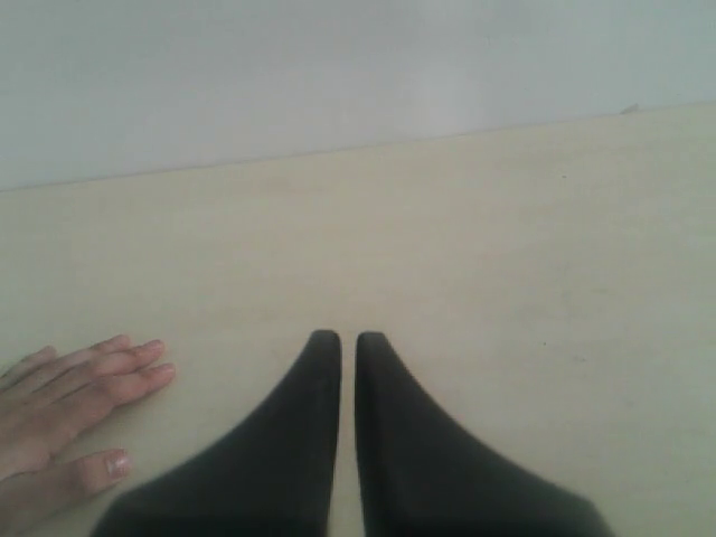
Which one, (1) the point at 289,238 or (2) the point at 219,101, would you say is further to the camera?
(2) the point at 219,101

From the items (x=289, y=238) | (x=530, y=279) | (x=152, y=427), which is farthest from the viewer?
(x=289, y=238)

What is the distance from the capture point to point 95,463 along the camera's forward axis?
309 millimetres

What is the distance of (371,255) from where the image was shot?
473mm

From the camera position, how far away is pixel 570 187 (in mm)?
526

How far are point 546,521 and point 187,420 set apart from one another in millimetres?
333

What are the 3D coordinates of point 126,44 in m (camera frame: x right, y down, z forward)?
(-0.237, -0.207, 0.577)

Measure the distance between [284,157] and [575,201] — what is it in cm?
33.0

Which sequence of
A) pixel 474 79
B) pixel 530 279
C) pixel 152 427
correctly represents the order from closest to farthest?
pixel 152 427 < pixel 530 279 < pixel 474 79

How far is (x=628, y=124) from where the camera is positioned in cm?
62.4

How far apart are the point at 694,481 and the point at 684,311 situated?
0.439 ft

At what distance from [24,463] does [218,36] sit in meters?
0.432

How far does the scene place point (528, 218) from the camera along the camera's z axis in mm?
491

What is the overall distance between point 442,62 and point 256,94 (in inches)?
8.12

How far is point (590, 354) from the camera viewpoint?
355 mm

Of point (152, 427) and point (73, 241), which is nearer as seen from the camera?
point (152, 427)

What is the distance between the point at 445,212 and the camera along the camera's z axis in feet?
1.693

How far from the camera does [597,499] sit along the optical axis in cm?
27.7

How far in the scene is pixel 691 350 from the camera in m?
0.348

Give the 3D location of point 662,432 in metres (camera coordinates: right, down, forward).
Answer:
(0.167, 0.103, 0.303)

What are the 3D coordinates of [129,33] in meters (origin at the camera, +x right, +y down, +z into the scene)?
(-0.232, -0.216, 0.571)

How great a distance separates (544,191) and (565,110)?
0.538 feet

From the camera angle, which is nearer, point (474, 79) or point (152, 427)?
point (152, 427)
